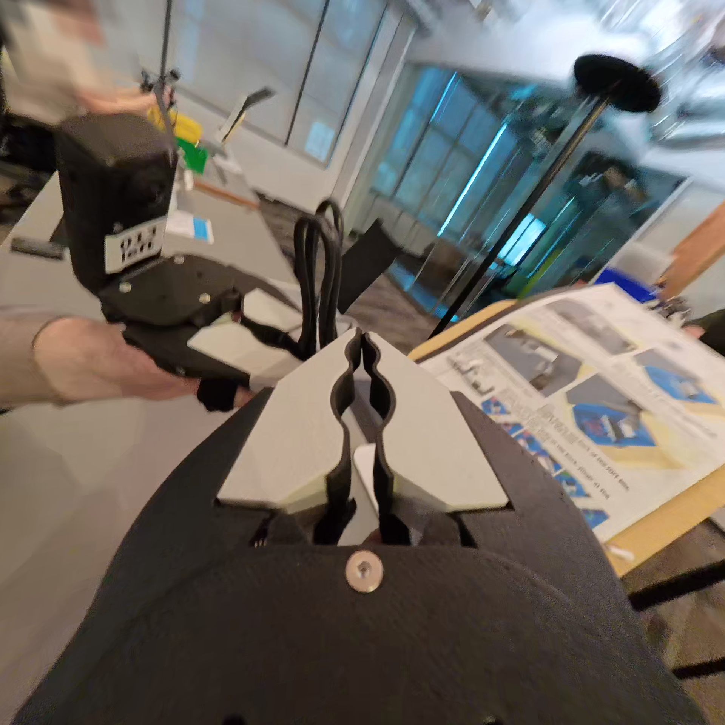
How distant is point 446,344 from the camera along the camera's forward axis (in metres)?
0.481

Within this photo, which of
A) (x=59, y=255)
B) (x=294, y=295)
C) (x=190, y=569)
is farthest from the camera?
(x=294, y=295)

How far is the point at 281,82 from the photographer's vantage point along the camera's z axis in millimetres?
4032

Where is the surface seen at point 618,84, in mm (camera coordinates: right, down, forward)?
(1061, -1152, 1260)

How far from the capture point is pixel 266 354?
0.179 meters

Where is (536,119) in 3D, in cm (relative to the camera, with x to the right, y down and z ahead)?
(244.2, -340.0, 426.3)

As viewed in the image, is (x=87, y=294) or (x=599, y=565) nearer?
(x=599, y=565)

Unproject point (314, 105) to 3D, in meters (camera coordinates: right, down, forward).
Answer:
(-0.682, -3.664, 4.344)

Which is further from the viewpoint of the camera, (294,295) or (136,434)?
(294,295)

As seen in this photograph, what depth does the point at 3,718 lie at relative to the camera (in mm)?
199

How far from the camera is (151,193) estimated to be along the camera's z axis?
0.155 m

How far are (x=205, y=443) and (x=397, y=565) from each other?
0.178 feet

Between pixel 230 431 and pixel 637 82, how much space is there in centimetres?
194.3

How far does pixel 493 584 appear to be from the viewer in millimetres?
48

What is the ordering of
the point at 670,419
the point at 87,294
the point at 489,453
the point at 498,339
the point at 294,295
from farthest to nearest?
the point at 294,295
the point at 87,294
the point at 498,339
the point at 670,419
the point at 489,453

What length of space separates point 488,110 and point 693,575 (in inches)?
236.99

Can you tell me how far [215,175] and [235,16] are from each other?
335.7cm

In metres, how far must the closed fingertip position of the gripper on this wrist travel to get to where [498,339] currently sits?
0.372

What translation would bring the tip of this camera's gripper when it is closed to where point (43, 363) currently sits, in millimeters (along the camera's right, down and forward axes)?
(-236, 16, 72)

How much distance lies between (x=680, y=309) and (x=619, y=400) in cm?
130.4

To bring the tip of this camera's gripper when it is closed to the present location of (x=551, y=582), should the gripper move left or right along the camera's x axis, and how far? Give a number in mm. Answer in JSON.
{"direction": "right", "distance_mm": 32}

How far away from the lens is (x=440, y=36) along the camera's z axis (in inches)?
142.42

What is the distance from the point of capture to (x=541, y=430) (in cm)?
37.2

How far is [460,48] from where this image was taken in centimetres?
339.2

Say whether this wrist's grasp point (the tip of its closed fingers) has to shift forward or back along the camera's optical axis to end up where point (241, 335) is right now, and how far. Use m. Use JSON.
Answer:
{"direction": "forward", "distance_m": 0.030}

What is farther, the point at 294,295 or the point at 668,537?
the point at 294,295

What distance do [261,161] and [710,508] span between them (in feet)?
18.016
